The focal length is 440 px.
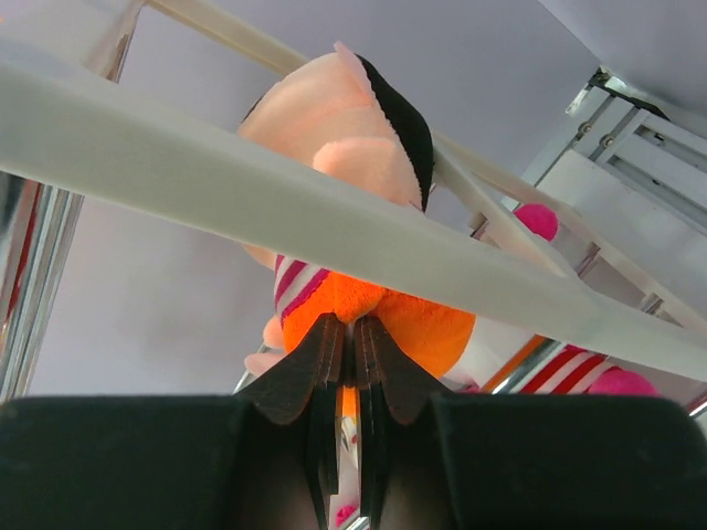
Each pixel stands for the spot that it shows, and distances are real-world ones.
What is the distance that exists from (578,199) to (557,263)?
25.5 centimetres

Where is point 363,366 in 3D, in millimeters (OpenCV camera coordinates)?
(3, 22, 95)

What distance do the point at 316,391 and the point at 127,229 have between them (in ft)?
1.180

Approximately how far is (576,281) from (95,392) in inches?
20.14

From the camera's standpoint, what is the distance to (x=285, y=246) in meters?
0.091

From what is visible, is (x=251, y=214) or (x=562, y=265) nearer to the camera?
(x=251, y=214)

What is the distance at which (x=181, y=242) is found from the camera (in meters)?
0.401

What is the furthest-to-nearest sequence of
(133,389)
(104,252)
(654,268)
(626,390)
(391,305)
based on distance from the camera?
(133,389)
(104,252)
(654,268)
(626,390)
(391,305)

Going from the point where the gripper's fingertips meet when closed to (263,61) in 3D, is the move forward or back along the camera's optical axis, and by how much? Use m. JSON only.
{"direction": "forward", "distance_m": 0.075}

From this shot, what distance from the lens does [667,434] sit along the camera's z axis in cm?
3.1

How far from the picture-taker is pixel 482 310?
0.122 m

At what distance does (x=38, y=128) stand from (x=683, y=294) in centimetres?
35.2

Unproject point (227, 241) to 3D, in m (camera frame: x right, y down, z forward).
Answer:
(-0.117, -0.021, 0.410)

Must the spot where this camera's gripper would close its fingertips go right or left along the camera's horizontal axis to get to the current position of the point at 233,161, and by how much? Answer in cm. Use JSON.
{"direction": "left", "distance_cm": 1.8}

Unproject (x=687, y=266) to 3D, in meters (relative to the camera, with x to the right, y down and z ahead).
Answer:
(0.227, 0.002, 0.290)

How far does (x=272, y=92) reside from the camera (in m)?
0.185

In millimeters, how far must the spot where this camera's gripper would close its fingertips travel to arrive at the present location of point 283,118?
87

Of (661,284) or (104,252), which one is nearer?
(661,284)

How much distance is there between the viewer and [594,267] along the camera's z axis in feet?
1.056

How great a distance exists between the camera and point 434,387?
8.1 centimetres

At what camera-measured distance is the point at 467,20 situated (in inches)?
13.64

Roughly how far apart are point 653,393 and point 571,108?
0.960ft

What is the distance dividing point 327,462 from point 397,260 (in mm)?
46

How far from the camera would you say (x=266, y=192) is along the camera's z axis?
0.273 ft

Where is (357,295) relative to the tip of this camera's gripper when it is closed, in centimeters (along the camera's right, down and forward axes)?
(0.5, -0.9, -1.0)

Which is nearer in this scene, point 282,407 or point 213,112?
point 282,407

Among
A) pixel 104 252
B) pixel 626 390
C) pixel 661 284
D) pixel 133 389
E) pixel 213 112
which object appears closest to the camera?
pixel 626 390
